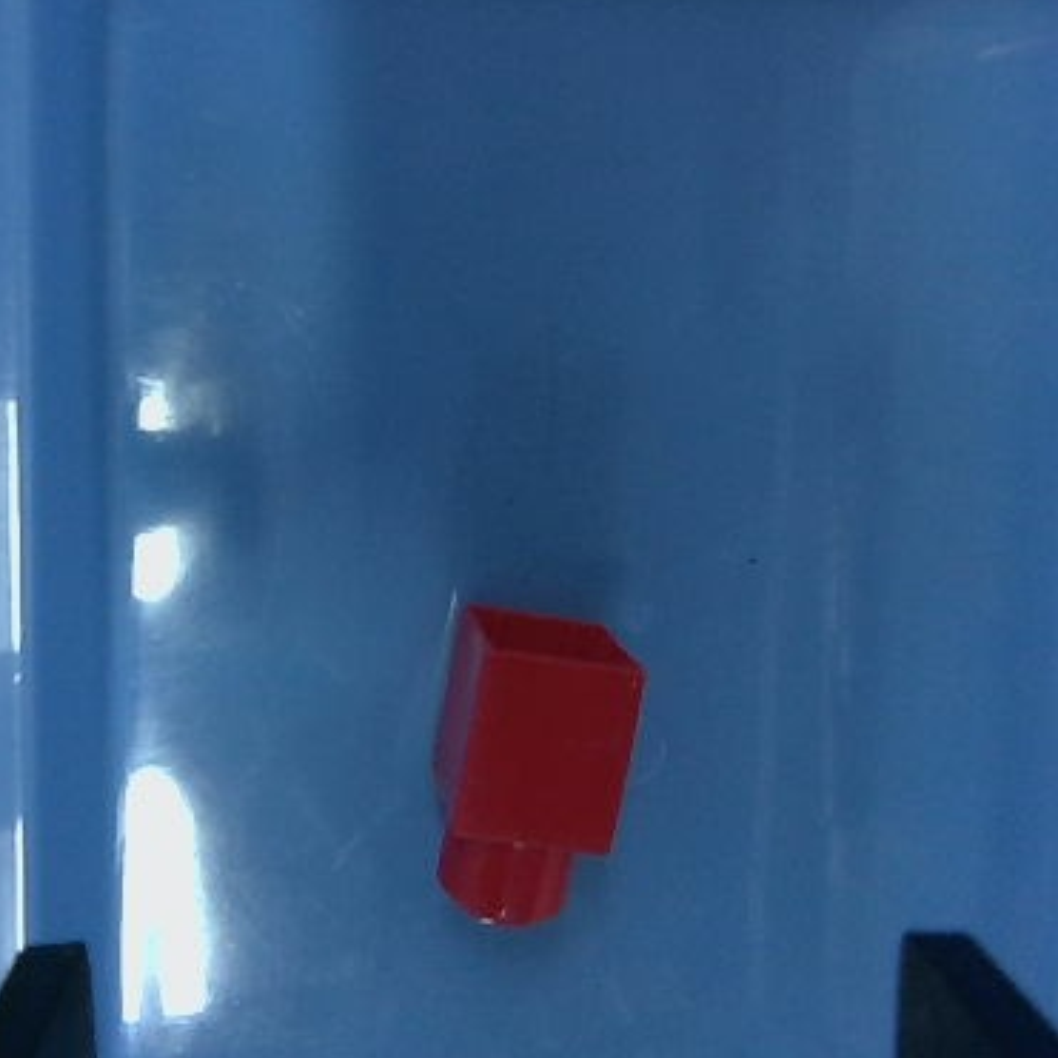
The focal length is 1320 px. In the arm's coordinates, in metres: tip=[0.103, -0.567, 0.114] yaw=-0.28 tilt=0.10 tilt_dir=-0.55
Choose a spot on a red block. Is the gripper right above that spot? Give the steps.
Red block: pixel (543, 694)
Going straight down, the gripper lands at: (391, 689)
Offset right in the picture ≈ 0.025 m
Offset up in the picture ≈ 0.008 m
Picture right, in the arm's axes = (cos(yaw), sin(yaw)) = (cos(-0.28), sin(-0.28)) = (0.961, -0.276)
Picture up, in the arm's axes = (-sin(yaw), cos(yaw)) = (0.276, 0.961)
Move = offset right × picture right + offset up × picture up = 0.025 × (0.961, -0.276) + 0.008 × (0.276, 0.961) = (0.026, 0.001) m
Target = tip + move = (0.103, -0.567) + (0.026, 0.001) = (0.129, -0.566) m
Distance to move = √(0.026² + 0.001²) = 0.026 m
Lined up (within 0.02 m)? 0.026 ≥ 0.02, so no
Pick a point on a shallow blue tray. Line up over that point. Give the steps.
Shallow blue tray: pixel (722, 232)
Going straight down, the gripper lands at: (391, 689)
Offset right in the picture ≈ 0.069 m
Offset up in the picture ≈ 0.094 m
Picture right, in the arm's axes = (cos(yaw), sin(yaw)) = (cos(-0.28), sin(-0.28)) = (0.961, -0.276)
Picture up, in the arm's axes = (-sin(yaw), cos(yaw)) = (0.276, 0.961)
Move = offset right × picture right + offset up × picture up = 0.069 × (0.961, -0.276) + 0.094 × (0.276, 0.961) = (0.092, 0.071) m
Target = tip + move = (0.103, -0.567) + (0.092, 0.071) = (0.195, -0.496) m
Distance to move = √(0.092² + 0.071²) = 0.116 m
Lined up before moving (within 0.02 m)? 0.116 ≥ 0.02, so no
